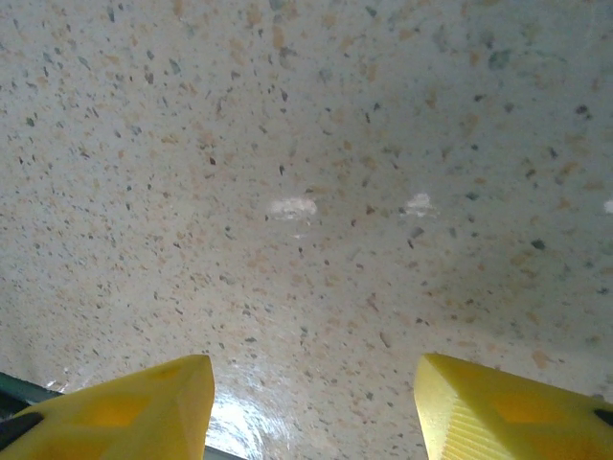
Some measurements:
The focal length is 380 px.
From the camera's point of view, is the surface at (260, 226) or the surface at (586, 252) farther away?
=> the surface at (260, 226)
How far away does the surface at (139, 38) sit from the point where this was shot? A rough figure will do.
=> 10 centimetres
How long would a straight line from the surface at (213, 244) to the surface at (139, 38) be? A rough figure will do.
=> 6 centimetres
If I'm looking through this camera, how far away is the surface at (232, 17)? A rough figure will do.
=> 8 centimetres
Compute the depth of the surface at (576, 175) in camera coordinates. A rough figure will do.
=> 7 centimetres
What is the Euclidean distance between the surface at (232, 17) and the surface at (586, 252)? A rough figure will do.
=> 9 centimetres
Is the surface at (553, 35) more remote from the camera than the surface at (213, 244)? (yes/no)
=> no
